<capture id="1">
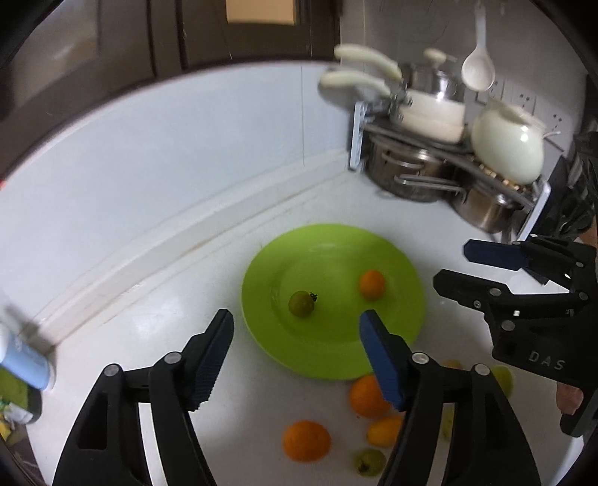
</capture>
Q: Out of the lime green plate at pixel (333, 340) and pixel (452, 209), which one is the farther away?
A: pixel (452, 209)
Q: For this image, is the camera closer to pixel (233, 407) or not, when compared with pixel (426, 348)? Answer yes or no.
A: Yes
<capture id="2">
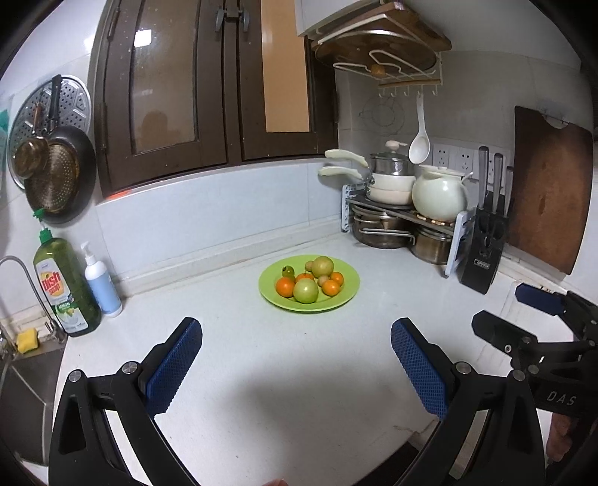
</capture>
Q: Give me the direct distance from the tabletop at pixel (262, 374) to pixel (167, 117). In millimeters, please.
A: 627
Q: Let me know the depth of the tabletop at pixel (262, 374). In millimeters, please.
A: 303
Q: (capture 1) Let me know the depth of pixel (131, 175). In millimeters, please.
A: 221
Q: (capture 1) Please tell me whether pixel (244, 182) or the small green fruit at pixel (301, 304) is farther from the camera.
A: pixel (244, 182)
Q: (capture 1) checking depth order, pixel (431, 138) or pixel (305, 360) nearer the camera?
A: pixel (305, 360)
